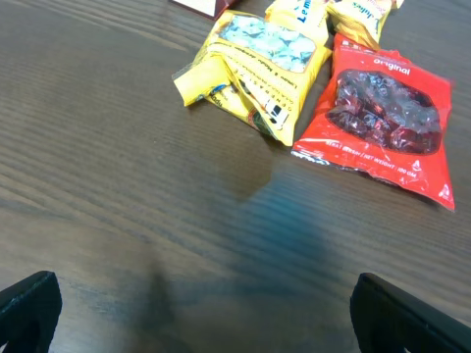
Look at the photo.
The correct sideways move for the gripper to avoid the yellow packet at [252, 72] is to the left.
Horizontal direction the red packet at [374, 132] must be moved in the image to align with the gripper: left.
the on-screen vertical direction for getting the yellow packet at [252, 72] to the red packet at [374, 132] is down
